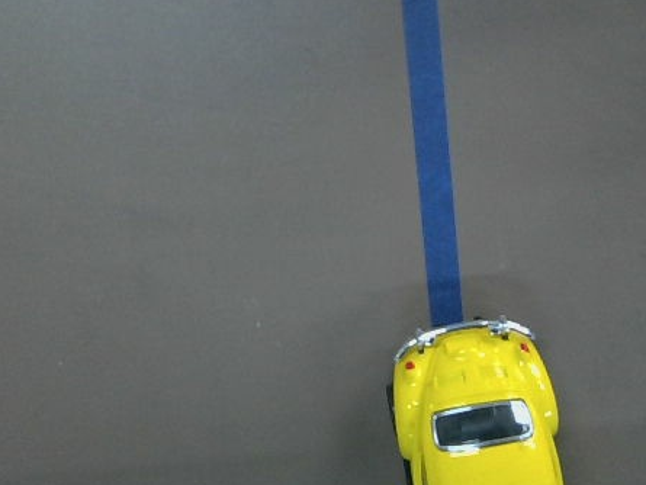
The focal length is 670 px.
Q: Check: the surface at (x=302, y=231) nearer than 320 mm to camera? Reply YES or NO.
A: YES
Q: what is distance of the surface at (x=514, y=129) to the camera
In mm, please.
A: about 195 mm
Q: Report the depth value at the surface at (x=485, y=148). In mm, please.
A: about 196 mm
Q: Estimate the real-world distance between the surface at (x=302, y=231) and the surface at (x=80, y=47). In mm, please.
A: about 84 mm
